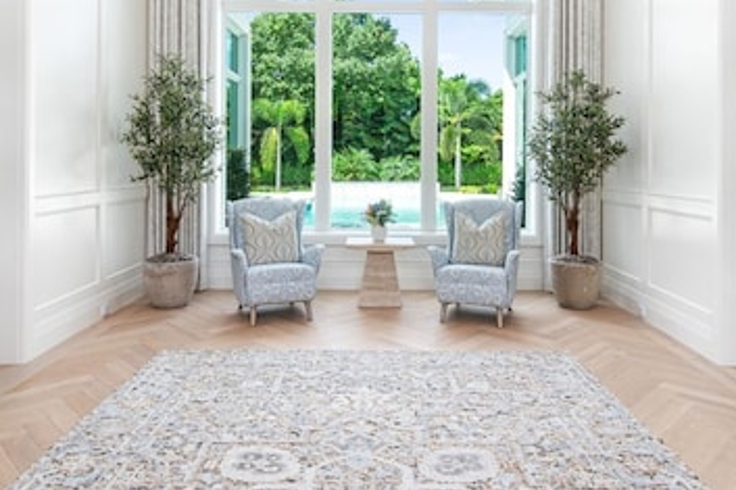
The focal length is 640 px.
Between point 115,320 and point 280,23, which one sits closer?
point 115,320

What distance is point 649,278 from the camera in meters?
5.03

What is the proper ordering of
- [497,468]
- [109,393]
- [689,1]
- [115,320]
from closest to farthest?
[497,468] → [109,393] → [689,1] → [115,320]

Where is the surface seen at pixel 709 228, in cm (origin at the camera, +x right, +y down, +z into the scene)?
(219, -12, 407)

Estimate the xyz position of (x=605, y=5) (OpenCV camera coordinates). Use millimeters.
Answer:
(2231, -2251, 5757)

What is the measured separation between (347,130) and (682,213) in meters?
3.23

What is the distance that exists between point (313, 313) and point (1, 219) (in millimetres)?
2349

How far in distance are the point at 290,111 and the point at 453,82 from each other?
167cm

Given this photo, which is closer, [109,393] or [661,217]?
[109,393]

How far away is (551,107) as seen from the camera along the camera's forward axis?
18.7ft

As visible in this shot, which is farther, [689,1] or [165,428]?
[689,1]

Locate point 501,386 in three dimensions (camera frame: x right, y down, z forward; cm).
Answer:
(73, 75, 359)

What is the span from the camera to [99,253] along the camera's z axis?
5.05 metres

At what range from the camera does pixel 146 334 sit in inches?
185

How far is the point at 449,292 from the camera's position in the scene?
16.5 feet

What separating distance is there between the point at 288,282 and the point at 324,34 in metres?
2.67

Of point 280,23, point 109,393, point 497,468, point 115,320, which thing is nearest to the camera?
point 497,468

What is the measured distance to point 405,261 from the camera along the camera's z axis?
6.22 m

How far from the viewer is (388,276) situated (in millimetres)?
5549

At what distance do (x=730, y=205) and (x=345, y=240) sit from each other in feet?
11.3

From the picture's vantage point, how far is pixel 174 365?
3.96 metres

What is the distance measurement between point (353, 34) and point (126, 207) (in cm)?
272

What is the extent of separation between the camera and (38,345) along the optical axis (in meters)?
4.18
